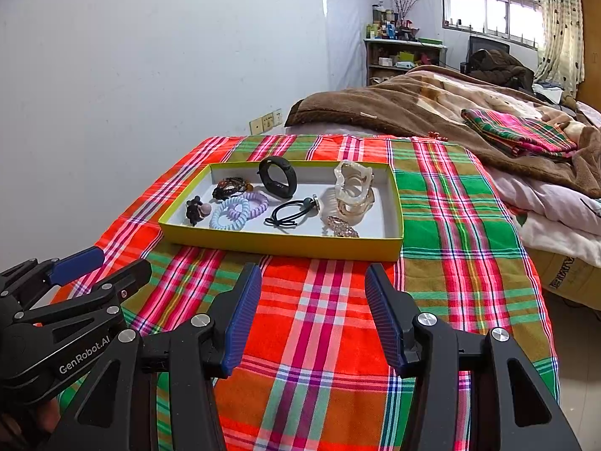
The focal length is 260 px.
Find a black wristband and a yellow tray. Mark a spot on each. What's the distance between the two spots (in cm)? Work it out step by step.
Black wristband: at (283, 191), depth: about 34.7 cm
Yellow tray: at (379, 229), depth: about 28.9 cm
Offset in the image plane: about 12.4 cm
Depth offset = 34.7 - 28.9 = 5.8 cm
Straight-line distance = sqrt(offset in the image plane^2 + depth offset^2) = sqrt(12.4^2 + 5.8^2) = 13.7 cm
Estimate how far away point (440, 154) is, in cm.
42.8
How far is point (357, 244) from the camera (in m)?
0.241
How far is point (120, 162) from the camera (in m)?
0.761
